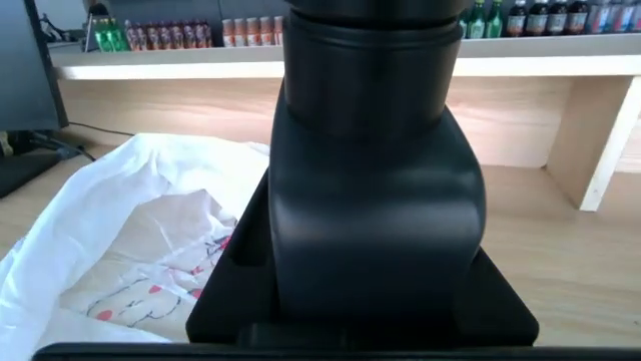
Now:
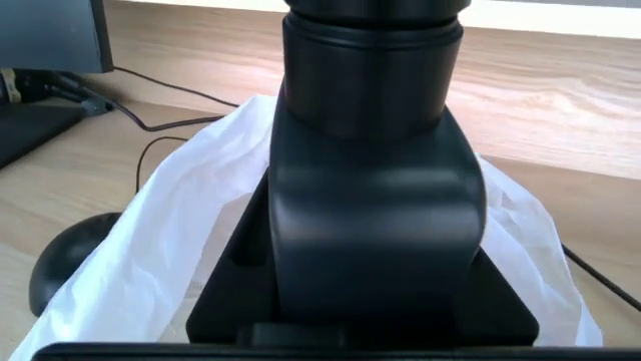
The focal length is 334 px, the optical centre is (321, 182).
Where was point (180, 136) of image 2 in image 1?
hidden
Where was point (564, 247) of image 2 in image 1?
hidden
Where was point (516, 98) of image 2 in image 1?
hidden
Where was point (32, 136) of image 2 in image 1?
[19, 177]
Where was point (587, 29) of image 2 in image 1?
hidden
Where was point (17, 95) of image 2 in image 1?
[10, 149]
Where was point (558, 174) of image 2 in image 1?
hidden
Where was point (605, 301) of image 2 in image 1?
hidden
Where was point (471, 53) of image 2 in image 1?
hidden
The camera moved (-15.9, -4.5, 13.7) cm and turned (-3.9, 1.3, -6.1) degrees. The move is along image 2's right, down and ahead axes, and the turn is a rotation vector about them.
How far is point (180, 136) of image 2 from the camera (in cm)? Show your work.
In image 1: hidden, so can't triangulate
Estimated depth ≈ 42.3 cm
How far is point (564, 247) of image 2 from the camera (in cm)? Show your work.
In image 1: hidden, so can't triangulate
Estimated depth ≈ 28.0 cm
